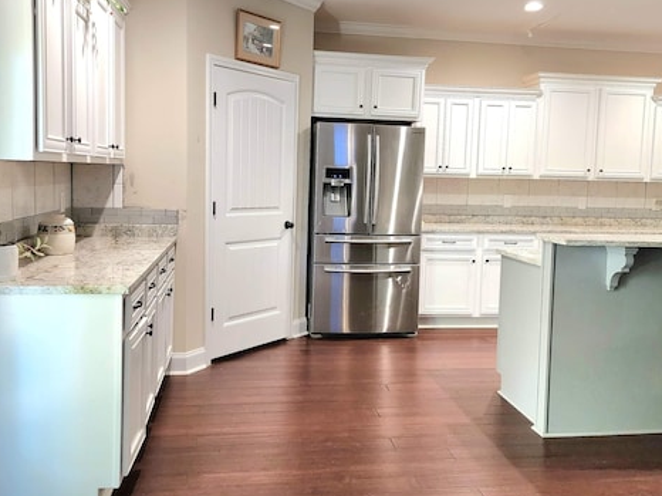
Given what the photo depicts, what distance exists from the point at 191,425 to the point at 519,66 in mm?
4447

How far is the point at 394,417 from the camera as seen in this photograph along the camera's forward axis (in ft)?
10.1

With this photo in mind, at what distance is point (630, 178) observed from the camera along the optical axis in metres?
5.19

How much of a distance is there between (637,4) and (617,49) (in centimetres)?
127

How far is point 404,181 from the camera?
442 cm

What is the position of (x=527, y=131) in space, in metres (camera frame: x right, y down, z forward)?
(1.83, -1.09, 4.98)

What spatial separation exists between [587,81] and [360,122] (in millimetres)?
2253

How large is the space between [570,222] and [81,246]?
4477 millimetres

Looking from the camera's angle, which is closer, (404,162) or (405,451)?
(405,451)

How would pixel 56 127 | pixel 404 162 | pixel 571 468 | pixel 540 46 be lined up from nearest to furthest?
pixel 56 127
pixel 571 468
pixel 404 162
pixel 540 46

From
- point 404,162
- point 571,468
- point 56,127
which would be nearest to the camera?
point 56,127

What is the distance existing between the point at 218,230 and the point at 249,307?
0.67 meters

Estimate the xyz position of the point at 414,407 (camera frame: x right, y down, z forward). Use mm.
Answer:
(484, 922, 3210)

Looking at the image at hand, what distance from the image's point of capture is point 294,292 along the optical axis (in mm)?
4487

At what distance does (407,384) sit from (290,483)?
135 centimetres

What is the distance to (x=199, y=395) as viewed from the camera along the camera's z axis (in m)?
3.27

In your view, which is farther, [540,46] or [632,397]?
[540,46]

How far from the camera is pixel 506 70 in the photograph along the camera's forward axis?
17.3ft

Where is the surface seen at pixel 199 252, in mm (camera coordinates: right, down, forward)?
(-888, 25, 3681)

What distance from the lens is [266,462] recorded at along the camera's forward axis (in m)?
2.55

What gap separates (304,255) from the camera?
4.51 meters

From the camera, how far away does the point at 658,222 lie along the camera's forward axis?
18.3ft

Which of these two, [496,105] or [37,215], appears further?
[496,105]
